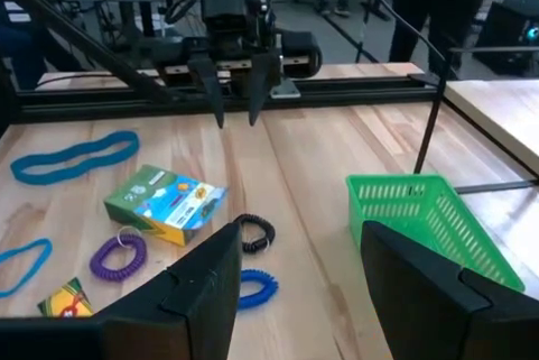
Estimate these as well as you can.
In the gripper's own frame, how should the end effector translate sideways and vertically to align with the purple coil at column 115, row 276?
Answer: The gripper should go 15.8 centimeters left and 14.3 centimeters down.
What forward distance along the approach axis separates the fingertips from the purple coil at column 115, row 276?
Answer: Approximately 18.5 centimeters.
